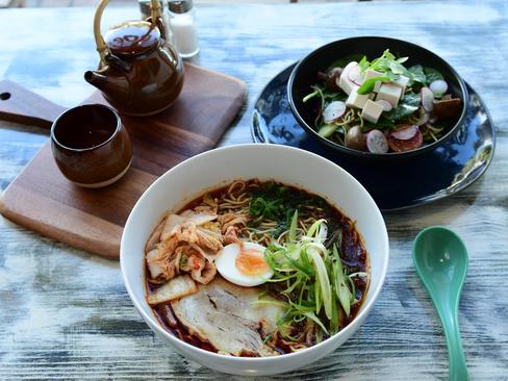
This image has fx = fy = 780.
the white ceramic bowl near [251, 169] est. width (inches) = 8.8
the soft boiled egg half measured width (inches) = 1.8
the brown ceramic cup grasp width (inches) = 3.1
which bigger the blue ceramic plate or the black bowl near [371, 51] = blue ceramic plate
